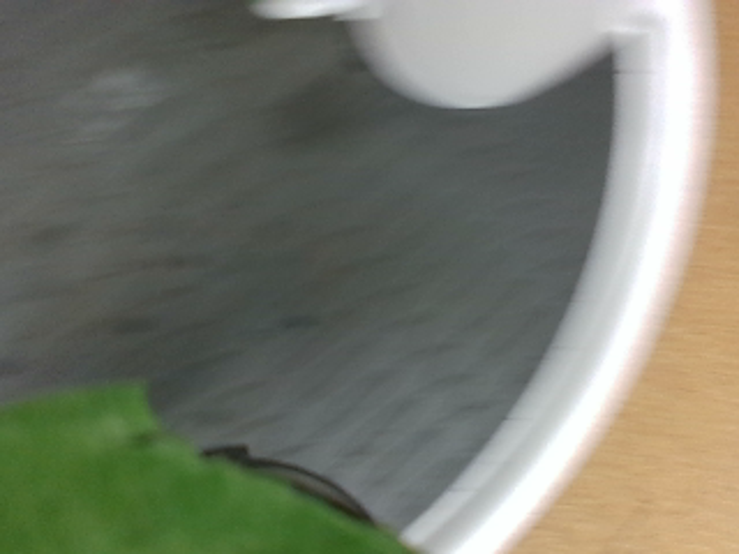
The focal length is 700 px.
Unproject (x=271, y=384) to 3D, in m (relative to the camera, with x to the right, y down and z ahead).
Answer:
(-0.027, 0.027, 0.175)

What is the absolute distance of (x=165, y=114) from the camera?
17.5cm

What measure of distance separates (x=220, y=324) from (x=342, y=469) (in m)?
0.047

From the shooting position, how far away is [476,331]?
0.189m

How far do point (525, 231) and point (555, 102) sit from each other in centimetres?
3.8

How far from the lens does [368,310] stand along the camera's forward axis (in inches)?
7.19

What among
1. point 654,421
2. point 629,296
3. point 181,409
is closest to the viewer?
point 181,409

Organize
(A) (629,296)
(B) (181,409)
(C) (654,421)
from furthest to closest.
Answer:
(C) (654,421)
(A) (629,296)
(B) (181,409)

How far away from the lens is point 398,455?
7.11 inches

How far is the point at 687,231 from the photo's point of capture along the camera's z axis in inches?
16.14

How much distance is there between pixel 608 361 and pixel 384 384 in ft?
0.195

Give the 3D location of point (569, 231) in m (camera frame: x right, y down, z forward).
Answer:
(0.052, -0.012, 0.196)

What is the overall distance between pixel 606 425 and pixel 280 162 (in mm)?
278

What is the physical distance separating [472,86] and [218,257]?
0.081 meters

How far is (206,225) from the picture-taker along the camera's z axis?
0.176 metres

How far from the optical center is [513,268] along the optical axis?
0.192 meters

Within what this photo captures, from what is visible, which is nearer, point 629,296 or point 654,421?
point 629,296

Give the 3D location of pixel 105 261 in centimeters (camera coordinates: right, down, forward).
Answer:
(-6.6, -0.3, 16.9)

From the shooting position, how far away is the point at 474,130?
19.3cm

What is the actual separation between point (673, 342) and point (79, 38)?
1.131 feet

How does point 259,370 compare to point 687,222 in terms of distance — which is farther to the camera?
point 687,222

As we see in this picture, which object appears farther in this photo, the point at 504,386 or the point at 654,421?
the point at 654,421

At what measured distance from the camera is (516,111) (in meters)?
0.196
